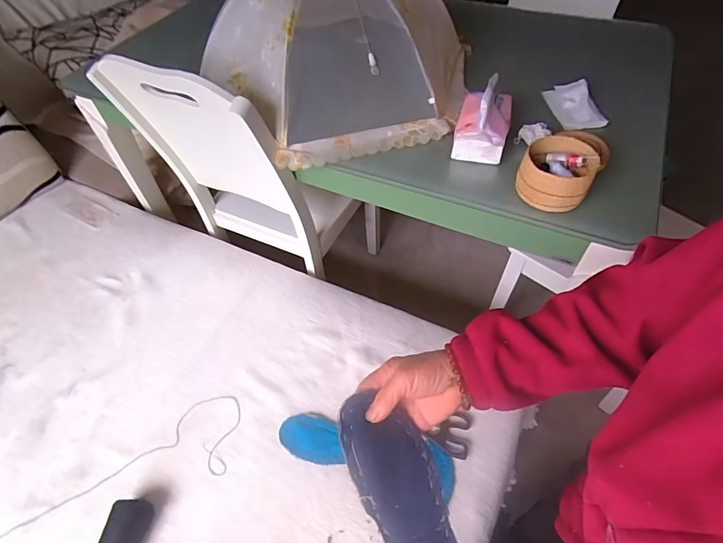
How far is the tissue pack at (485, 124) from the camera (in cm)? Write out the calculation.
Edge pixels: (497, 73), (472, 162)
Physical size ≈ 17.2 cm
Size in the image = √((497 - 472)² + (162 - 73)²) = 92 px
Focal length ≈ 410 px
Distance from the camera = focal length · physical size / size in the image = 410 · 17.2 / 92 = 76.7 cm
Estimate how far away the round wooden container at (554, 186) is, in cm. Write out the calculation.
Edge pixels: (518, 167), (605, 166)
Physical size ≈ 14.5 cm
Size in the image = √((605 - 518)² + (167 - 166)²) = 87 px
Distance from the camera = focal length · physical size / size in the image = 410 · 14.5 / 87 = 68.3 cm
